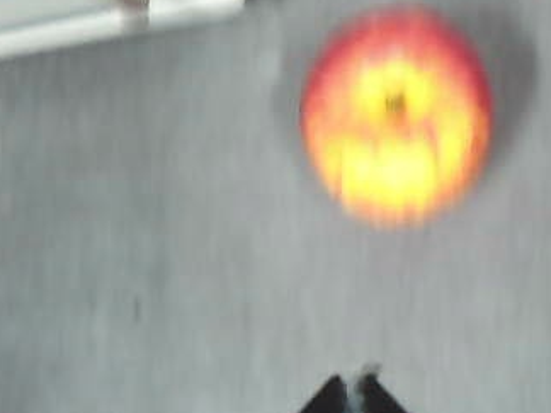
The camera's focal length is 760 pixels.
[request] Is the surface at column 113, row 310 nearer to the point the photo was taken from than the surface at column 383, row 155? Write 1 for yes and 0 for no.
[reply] 0
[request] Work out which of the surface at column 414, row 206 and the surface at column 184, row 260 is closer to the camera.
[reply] the surface at column 414, row 206
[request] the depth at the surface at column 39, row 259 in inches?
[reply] 16.0 inches
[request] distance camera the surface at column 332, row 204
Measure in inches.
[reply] 13.6 inches
